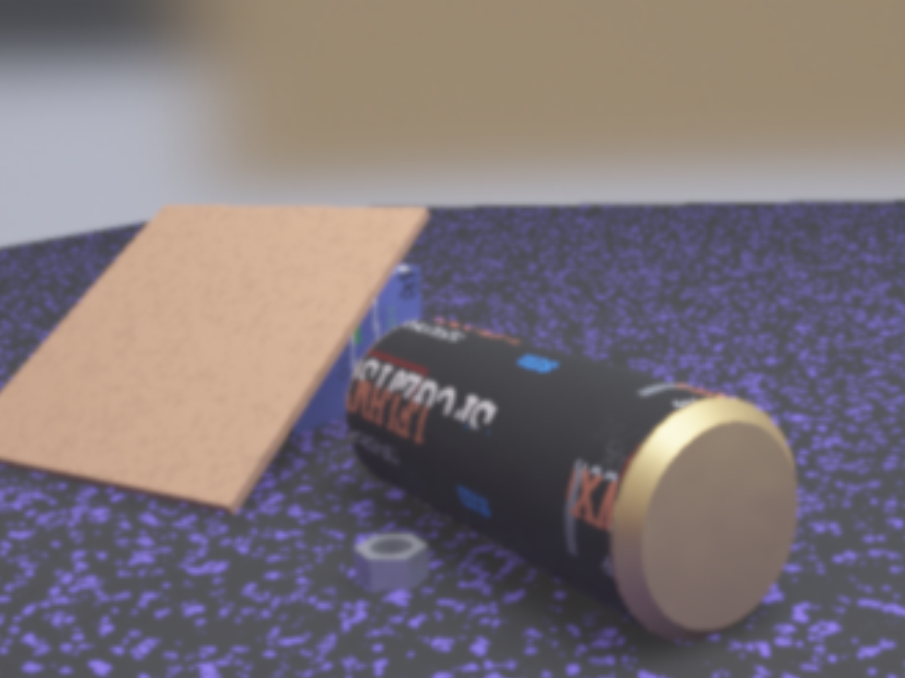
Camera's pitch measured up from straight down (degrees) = 79
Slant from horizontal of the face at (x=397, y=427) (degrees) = 81
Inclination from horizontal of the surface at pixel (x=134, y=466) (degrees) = 36
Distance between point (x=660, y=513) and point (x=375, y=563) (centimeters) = 8.0
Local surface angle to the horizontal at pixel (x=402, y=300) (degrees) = 90
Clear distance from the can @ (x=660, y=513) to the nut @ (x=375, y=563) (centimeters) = 1.2
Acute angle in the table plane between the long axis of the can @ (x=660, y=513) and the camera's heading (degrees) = 30
